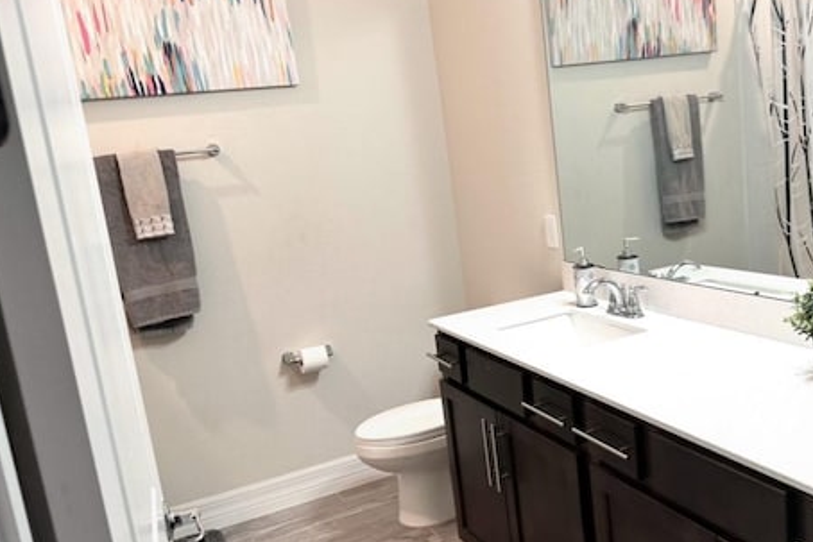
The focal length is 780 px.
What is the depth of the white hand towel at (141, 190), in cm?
244.3
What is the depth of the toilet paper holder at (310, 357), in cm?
263.1
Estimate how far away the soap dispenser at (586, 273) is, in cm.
243.4
